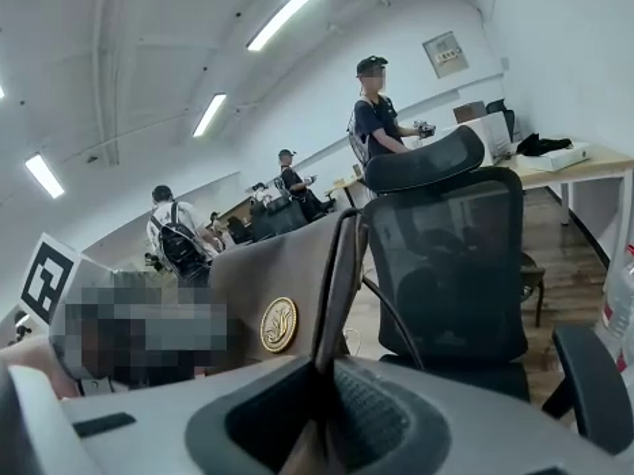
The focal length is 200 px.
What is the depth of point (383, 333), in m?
0.691
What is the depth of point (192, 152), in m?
3.858
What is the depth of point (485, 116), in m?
0.798
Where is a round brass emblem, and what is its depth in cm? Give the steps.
Position in the image: (278, 320)
Edge pixels: (270, 350), (287, 298)
Size in the image = √((287 - 270)² + (350 - 298)²) = 55 px
Physical size ≈ 3.4 cm
Distance = focal length × physical size / size in the image = 200 × 3.4 / 55 = 12.4 cm
